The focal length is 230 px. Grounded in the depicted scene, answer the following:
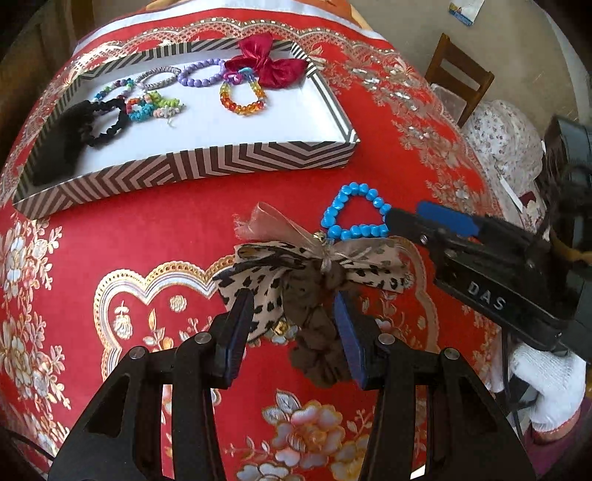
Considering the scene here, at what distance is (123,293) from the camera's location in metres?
0.125

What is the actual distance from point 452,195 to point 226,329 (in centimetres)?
29.7

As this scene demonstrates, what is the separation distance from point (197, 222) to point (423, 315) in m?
0.203

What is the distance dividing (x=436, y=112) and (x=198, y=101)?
41.6 cm

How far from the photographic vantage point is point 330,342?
0.125 metres

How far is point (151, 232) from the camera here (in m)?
0.144

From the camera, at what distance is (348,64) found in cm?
30.5

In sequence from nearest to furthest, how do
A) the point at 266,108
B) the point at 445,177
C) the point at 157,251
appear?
the point at 157,251 → the point at 266,108 → the point at 445,177

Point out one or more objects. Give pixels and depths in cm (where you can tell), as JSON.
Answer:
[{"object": "zigzag-patterned tray", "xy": [207, 163], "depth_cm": 14.8}, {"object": "blue bead bracelet", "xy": [353, 217]}, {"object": "black scrunchie", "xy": [100, 118]}, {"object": "wooden chair", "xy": [457, 78]}, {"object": "red bow", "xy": [266, 63], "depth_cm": 21.4}, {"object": "leopard-print bow scrunchie", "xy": [314, 274], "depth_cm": 14.0}]

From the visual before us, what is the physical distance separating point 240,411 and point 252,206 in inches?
5.81

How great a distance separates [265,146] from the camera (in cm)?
14.8

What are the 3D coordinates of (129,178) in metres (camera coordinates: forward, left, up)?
(0.131, 0.120, 0.047)

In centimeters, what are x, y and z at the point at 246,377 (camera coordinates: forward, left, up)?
(12.8, 3.0, -8.8)

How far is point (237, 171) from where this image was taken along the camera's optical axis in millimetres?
168

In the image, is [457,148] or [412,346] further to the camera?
[457,148]

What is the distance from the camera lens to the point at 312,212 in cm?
17.8

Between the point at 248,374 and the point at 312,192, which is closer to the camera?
the point at 248,374

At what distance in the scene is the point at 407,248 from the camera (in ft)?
0.625
